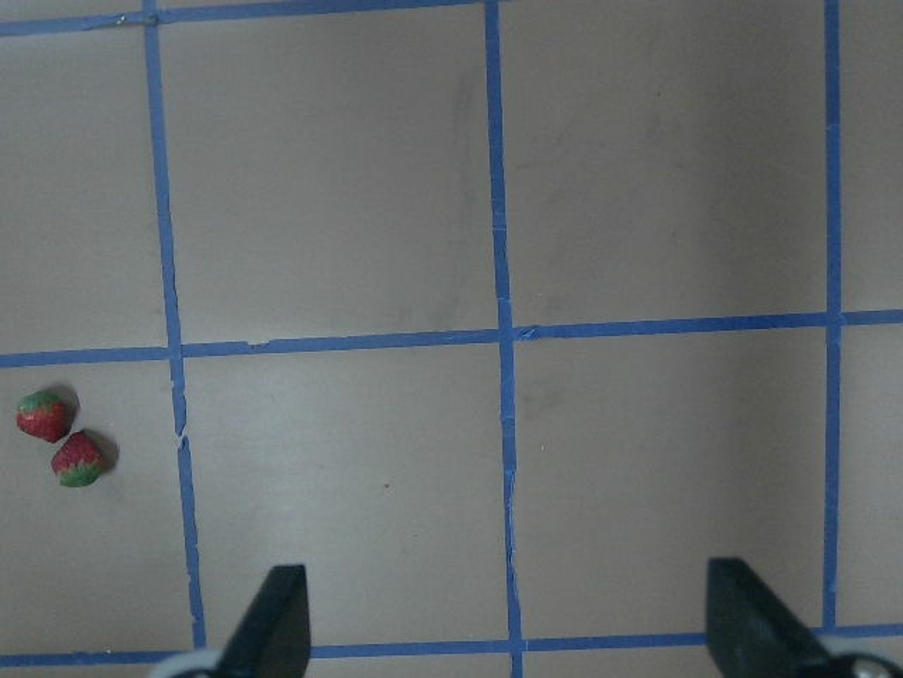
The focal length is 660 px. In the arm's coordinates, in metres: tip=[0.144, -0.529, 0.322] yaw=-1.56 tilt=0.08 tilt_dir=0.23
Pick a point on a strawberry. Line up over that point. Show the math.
Strawberry: pixel (45, 417)
Going straight down, the gripper lands at: (483, 406)
Error right in the picture ≈ -0.312 m
Error up in the picture ≈ 0.003 m
Picture right, in the arm's axes = (cos(yaw), sin(yaw)) = (cos(-1.56), sin(-1.56)) = (0.011, -1.000)
Picture up, in the arm's axes = (-sin(yaw), cos(yaw)) = (1.000, 0.011)
Move = error right × picture right + error up × picture up = -0.312 × (0.011, -1.000) + 0.003 × (1.000, 0.011) = (0.000, 0.312) m
Goal = tip + move = (0.144, -0.529) + (0.000, 0.312) = (0.144, -0.217) m
Length of the move = √(0.000² + 0.312²) = 0.312 m
Lined up to begin with (within 0.02 m)? 0.312 ≥ 0.02, so no
